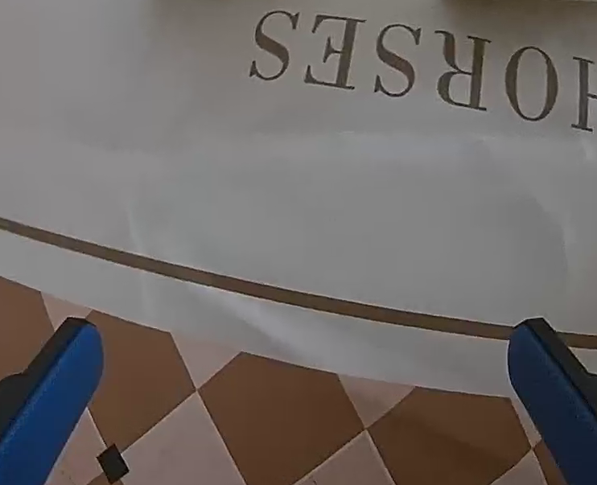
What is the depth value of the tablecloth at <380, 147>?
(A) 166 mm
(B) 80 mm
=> (A)
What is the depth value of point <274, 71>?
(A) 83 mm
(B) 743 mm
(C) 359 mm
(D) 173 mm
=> (D)
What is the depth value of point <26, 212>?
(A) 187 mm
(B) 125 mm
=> (A)
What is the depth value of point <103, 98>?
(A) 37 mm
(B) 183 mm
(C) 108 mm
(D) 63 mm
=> (B)
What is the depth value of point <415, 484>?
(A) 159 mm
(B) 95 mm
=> (A)
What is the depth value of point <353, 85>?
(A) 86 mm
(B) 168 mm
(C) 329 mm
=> (B)
